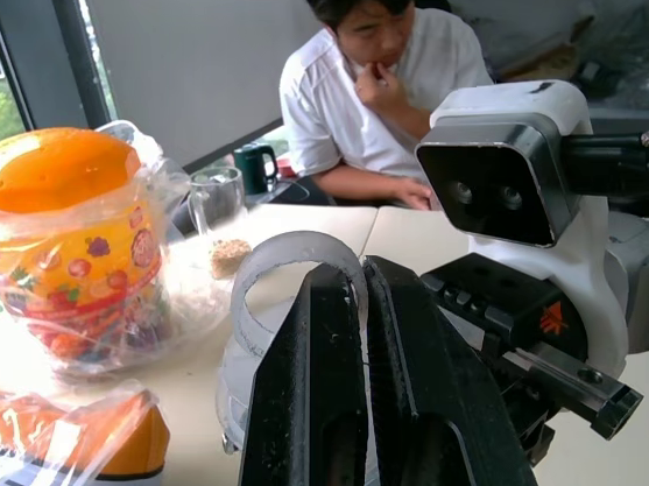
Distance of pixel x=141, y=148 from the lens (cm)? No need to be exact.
47
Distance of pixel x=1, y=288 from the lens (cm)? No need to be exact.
38
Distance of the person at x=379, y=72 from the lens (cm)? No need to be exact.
90
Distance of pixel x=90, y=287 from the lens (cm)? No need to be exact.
39
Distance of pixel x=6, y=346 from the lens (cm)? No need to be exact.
47
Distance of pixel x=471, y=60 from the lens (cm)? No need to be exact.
93
